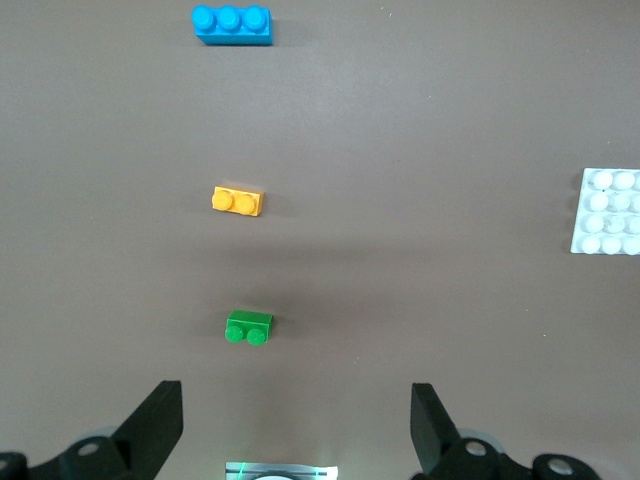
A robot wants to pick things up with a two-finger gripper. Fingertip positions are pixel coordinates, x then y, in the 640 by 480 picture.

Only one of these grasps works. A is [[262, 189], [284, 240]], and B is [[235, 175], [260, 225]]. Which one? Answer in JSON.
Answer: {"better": "B", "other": "slips"}

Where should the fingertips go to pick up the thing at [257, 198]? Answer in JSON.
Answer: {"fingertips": [[238, 216], [241, 182]]}

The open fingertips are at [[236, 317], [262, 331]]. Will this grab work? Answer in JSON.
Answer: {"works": false, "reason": "too_narrow"}

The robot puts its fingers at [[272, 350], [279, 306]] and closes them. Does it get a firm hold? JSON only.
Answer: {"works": false, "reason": "slips"}

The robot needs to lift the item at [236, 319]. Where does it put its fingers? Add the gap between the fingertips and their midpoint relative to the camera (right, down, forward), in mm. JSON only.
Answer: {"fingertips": [[245, 345], [253, 304]], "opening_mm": 69, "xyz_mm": [-114, 124, 595]}

